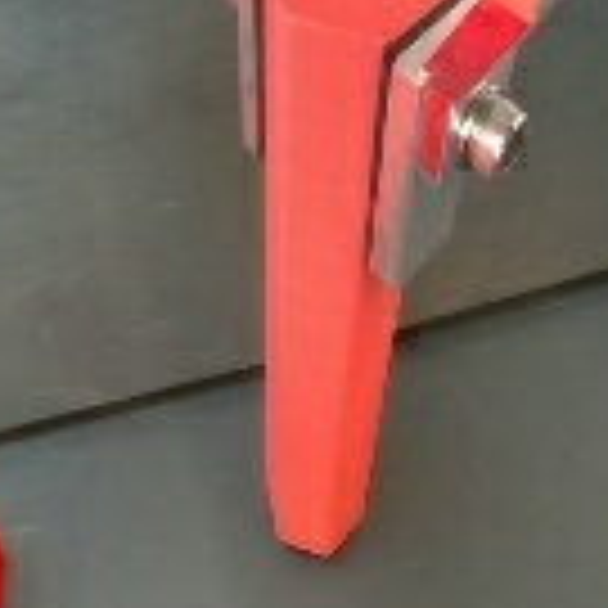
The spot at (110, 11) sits 242 mm from the camera.
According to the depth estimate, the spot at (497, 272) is 278 mm from the camera.
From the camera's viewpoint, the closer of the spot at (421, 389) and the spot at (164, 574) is the spot at (164, 574).
